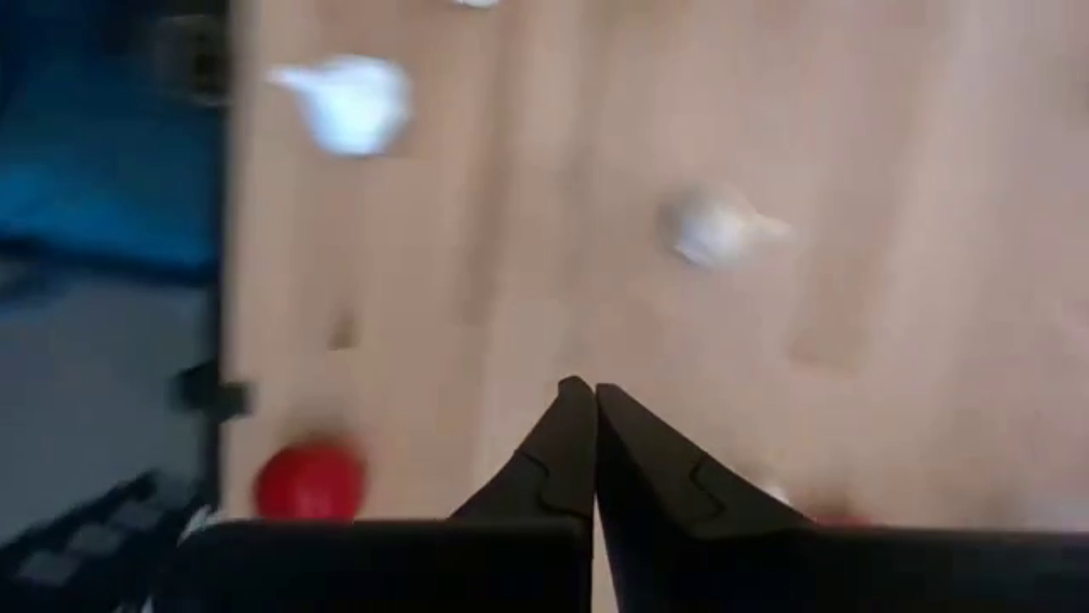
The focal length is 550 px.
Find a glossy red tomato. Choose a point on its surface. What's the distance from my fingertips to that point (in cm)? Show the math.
Where the fingertips would meet: at (601, 405), depth ≈ 10.9 cm
Glossy red tomato: at (308, 487), depth ≈ 34.1 cm
Ahead = object depth − fingertip depth = 34.1 − 10.9 = 23.2 cm
Right of the fingertips ≈ -16.0 cm
Down from the fingertips ≈ 9.1 cm
Total distance = √(ahead² + right² + down²) = √(23.2² + (-16.0)² + 9.1²) = 29.6 cm
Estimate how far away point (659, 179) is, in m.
0.335
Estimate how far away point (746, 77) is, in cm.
32.0
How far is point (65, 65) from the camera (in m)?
0.371
